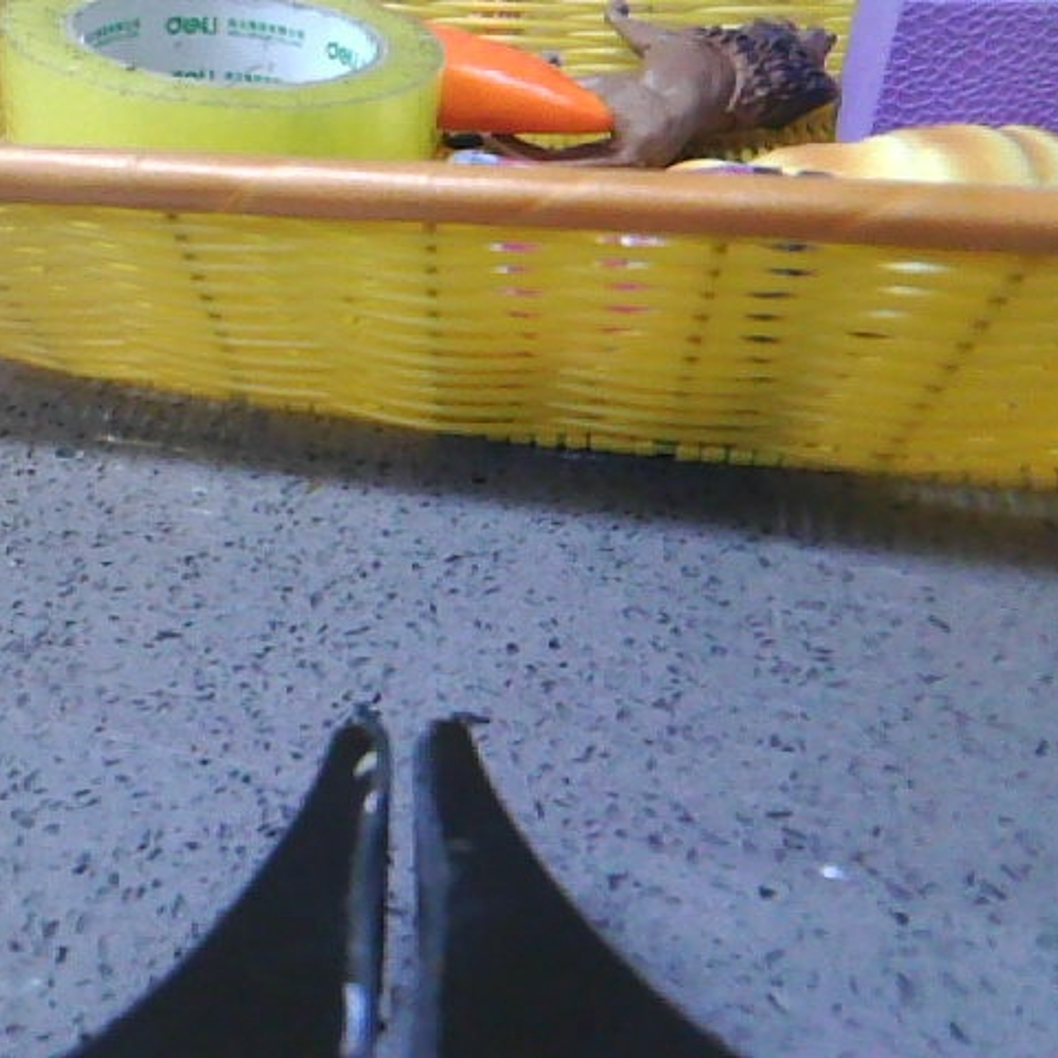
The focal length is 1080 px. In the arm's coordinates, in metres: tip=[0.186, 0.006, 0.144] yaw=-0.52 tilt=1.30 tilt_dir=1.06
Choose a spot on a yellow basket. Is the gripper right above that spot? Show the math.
Yellow basket: pixel (406, 311)
Where the gripper would land: (406, 1001)
Gap right in the picture ≈ 0.005 m
Gap up in the picture ≈ 0.101 m
Picture right, in the arm's axes = (cos(yaw), sin(yaw)) = (cos(-0.52), sin(-0.52)) = (0.868, -0.497)
Picture up, in the arm's axes = (-sin(yaw), cos(yaw)) = (0.497, 0.868)
Move = gap right × picture right + gap up × picture up = 0.005 × (0.868, -0.497) + 0.101 × (0.497, 0.868) = (0.055, 0.085) m
New position = tip + move = (0.186, 0.006) + (0.055, 0.085) = (0.241, 0.091) m
Length of the move = √(0.055² + 0.085²) = 0.101 m
Lined up (within 0.02 m)? 0.101 ≥ 0.02, so no
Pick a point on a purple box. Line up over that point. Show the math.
Purple box: pixel (968, 65)
Where the gripper would land: (406, 1001)
Gap right in the picture ≈ 0.158 m
Gap up in the picture ≈ 0.225 m
Picture right, in the arm's axes = (cos(yaw), sin(yaw)) = (cos(-0.52), sin(-0.52)) = (0.868, -0.497)
Picture up, in the arm's axes = (-sin(yaw), cos(yaw)) = (0.497, 0.868)
Move = gap right × picture right + gap up × picture up = 0.158 × (0.868, -0.497) + 0.225 × (0.497, 0.868) = (0.249, 0.117) m
New position = tip + move = (0.186, 0.006) + (0.249, 0.117) = (0.435, 0.123) m
Length of the move = √(0.249² + 0.117²) = 0.275 m
Lined up already (within 0.02 m)? 0.275 ≥ 0.02, so no
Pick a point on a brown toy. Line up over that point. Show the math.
Brown toy: pixel (706, 93)
Where the gripper would land: (406, 1001)
Gap right in the picture ≈ 0.102 m
Gap up in the picture ≈ 0.272 m
Picture right, in the arm's axes = (cos(yaw), sin(yaw)) = (cos(-0.52), sin(-0.52)) = (0.868, -0.497)
Picture up, in the arm's axes = (-sin(yaw), cos(yaw)) = (0.497, 0.868)
Move = gap right × picture right + gap up × picture up = 0.102 × (0.868, -0.497) + 0.272 × (0.497, 0.868) = (0.224, 0.185) m
New position = tip + move = (0.186, 0.006) + (0.224, 0.185) = (0.410, 0.191) m
Length of the move = √(0.224² + 0.185²) = 0.291 m
Lined up already (within 0.02 m)? 0.291 ≥ 0.02, so no
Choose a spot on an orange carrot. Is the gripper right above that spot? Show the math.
Orange carrot: pixel (510, 89)
Where the gripper would land: (406, 1001)
Gap right in the picture ≈ 0.040 m
Gap up in the picture ≈ 0.258 m
Picture right, in the arm's axes = (cos(yaw), sin(yaw)) = (cos(-0.52), sin(-0.52)) = (0.868, -0.497)
Picture up, in the arm's axes = (-sin(yaw), cos(yaw)) = (0.497, 0.868)
Move = gap right × picture right + gap up × picture up = 0.040 × (0.868, -0.497) + 0.258 × (0.497, 0.868) = (0.163, 0.204) m
New position = tip + move = (0.186, 0.006) + (0.163, 0.204) = (0.349, 0.210) m
Length of the move = √(0.163² + 0.204²) = 0.261 m
Lined up (within 0.02 m)? 0.261 ≥ 0.02, so no
